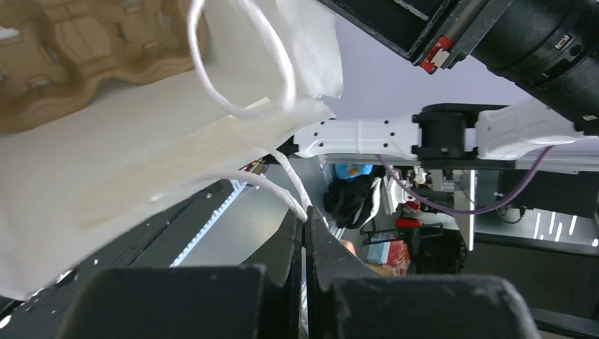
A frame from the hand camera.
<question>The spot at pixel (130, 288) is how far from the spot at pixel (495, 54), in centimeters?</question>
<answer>approx. 22.1 cm</answer>
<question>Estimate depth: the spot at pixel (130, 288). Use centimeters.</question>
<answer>approx. 3.2 cm</answer>
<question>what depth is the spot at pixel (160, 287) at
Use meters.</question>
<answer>approx. 0.032 m</answer>
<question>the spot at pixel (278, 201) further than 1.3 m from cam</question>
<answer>no</answer>
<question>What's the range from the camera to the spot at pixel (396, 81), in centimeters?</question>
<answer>approx. 73.4 cm</answer>
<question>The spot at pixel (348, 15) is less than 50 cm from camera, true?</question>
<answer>yes</answer>
